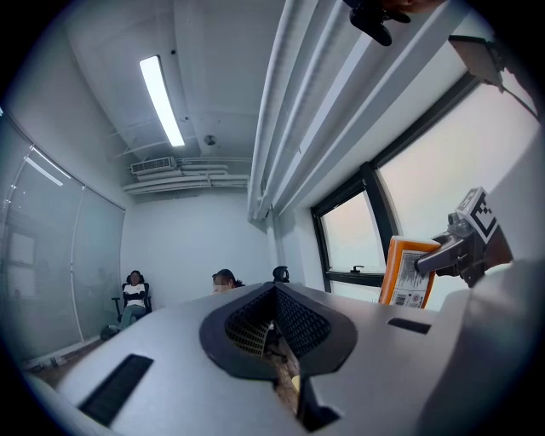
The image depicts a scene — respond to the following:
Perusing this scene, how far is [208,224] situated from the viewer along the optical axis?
2353 millimetres

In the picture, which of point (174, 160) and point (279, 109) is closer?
point (279, 109)

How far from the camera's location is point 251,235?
2496mm

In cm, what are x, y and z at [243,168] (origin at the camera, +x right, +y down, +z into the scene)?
(-59.5, -102.5, 253.4)

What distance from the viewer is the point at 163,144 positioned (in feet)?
5.991

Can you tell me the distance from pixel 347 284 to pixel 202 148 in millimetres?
2997

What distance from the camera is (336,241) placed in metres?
1.351

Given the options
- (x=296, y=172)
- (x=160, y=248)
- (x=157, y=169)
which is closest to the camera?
(x=296, y=172)

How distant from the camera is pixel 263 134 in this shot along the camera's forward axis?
2.531 feet

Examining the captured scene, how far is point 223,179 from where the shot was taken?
2264 millimetres

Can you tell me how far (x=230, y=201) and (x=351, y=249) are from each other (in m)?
2.296

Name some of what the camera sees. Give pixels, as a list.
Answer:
- pack (411, 272)

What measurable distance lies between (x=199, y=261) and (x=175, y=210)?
3.775 ft

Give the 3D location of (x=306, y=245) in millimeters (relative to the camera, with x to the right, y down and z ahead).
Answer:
(433, 348, 1541)

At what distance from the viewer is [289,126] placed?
2.479 ft

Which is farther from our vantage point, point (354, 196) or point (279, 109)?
point (354, 196)

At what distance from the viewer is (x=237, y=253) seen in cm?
233.0

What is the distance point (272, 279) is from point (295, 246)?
43.16 inches
